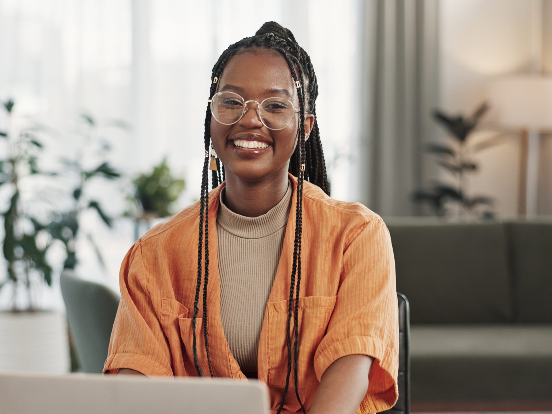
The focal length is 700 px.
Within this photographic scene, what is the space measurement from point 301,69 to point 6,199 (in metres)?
2.60

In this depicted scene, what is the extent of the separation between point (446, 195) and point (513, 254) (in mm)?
1399

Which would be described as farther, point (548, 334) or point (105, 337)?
point (548, 334)

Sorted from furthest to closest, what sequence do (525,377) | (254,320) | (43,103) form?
(43,103) > (525,377) > (254,320)

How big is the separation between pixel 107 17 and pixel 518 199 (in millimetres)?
2815

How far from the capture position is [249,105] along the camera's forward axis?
113cm

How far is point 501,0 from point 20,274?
11.0 ft

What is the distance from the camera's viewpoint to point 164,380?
68 centimetres

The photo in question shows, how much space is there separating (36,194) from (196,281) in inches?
86.8

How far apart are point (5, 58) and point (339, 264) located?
275cm

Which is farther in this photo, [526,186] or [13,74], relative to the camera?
[526,186]

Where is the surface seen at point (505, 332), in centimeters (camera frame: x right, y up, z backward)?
(81, -44, -246)

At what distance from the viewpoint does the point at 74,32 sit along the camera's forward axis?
3468mm

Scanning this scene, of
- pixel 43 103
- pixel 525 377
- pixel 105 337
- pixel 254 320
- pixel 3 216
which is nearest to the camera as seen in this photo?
pixel 254 320

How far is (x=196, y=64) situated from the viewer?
374 cm

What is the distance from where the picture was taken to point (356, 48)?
409 cm

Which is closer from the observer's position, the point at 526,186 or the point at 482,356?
the point at 482,356

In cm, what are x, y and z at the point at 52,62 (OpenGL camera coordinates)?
(-110, 71, -343)

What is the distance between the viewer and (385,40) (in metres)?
4.08

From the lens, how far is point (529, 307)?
264cm

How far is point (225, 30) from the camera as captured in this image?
3.77 m

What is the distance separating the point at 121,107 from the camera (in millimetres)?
3602

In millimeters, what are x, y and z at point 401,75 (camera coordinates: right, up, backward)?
(750, 785, -4152)
